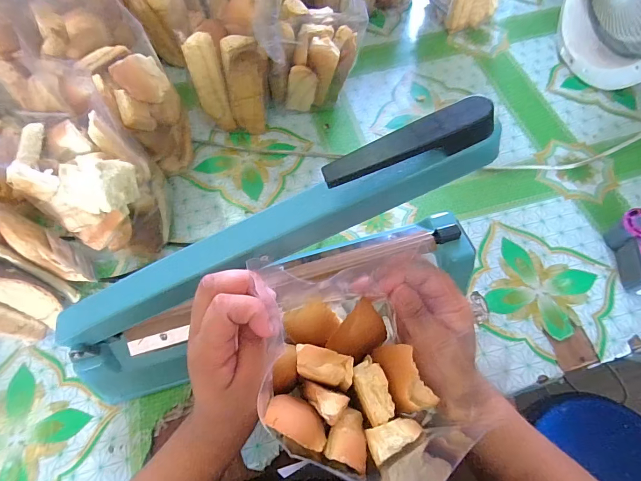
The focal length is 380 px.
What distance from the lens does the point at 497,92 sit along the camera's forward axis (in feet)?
1.96

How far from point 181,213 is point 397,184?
13.28 inches

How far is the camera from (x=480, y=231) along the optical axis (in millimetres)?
488

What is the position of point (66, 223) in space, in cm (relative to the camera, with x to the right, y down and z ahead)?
(-26.8, -1.8, 38.9)

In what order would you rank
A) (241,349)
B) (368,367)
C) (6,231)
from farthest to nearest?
(6,231) → (368,367) → (241,349)

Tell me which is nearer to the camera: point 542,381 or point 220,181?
point 542,381

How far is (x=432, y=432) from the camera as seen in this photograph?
0.831ft

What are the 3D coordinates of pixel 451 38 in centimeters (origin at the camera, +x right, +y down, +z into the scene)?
(22.4, -34.9, 65.5)

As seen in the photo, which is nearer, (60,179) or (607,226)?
(60,179)

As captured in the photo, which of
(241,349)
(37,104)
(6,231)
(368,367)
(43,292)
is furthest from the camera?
(37,104)

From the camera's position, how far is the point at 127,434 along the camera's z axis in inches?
14.78

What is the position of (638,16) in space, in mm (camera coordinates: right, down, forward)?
(413, -292, 501)

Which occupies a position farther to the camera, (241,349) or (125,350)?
(125,350)

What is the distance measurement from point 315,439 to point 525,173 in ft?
1.50

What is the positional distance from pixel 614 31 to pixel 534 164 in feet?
0.73

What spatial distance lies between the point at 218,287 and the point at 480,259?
0.34 m

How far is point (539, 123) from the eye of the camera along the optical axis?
0.57 metres

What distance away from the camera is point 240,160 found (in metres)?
0.55

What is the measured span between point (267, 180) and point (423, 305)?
32.1 cm

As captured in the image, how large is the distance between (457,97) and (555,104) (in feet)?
0.50

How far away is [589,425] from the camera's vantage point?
66.1 cm

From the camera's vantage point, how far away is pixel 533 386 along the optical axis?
396 millimetres

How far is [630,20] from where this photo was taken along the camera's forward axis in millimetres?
512
